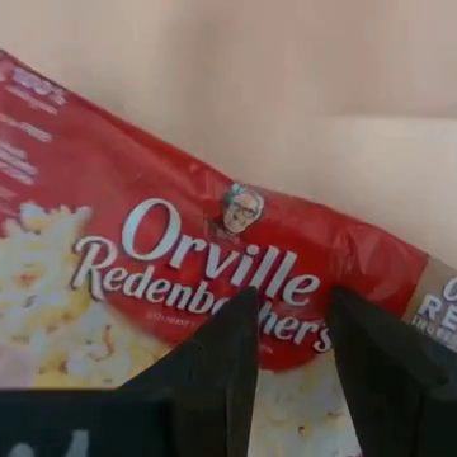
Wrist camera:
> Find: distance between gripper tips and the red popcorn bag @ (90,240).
2.2 inches
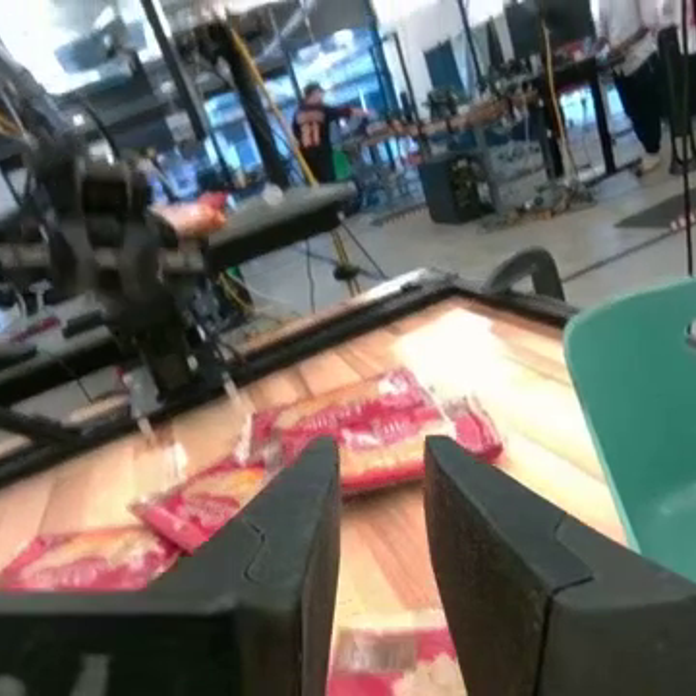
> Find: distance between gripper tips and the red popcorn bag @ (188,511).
15.9 inches
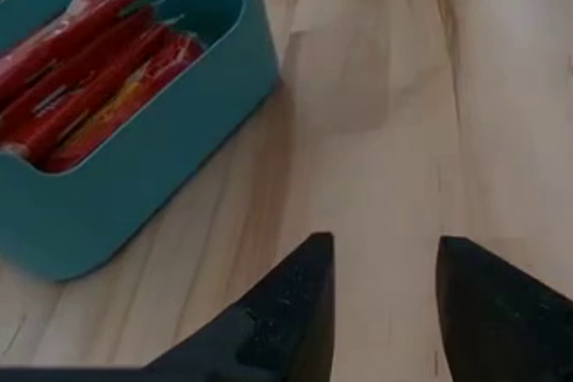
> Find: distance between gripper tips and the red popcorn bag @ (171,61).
12.4 inches
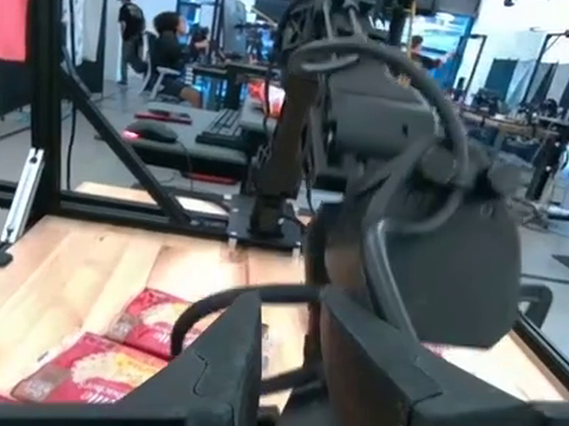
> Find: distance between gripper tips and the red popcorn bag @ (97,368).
14.3 inches
